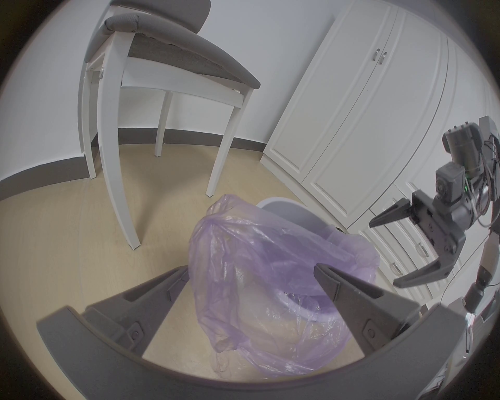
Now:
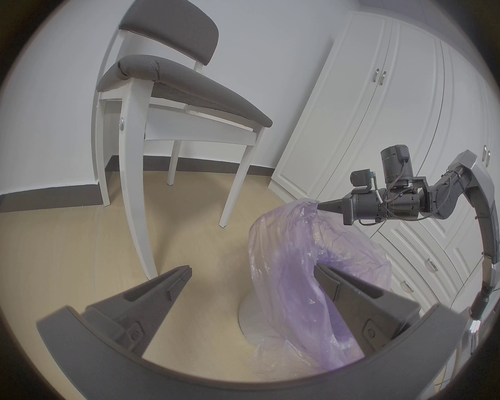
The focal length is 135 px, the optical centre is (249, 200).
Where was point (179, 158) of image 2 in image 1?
[166, 130]
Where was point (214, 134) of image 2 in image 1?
[196, 88]
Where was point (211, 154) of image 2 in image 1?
[201, 125]
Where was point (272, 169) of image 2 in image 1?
[264, 144]
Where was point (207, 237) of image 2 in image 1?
[193, 206]
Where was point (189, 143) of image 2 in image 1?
[176, 114]
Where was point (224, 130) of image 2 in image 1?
[207, 86]
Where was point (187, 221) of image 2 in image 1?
[173, 191]
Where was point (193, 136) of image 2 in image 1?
[171, 87]
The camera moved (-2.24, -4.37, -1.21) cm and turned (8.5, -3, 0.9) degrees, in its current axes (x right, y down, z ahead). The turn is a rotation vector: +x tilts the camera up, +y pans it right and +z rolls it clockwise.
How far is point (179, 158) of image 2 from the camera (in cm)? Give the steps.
Same point in image 1: (166, 130)
Lens distortion: too large to triangulate
Depth by eye: about 74.9 cm
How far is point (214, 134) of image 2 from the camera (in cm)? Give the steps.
Same point in image 1: (196, 88)
Lens distortion: too large to triangulate
Depth by eye: about 22.6 cm
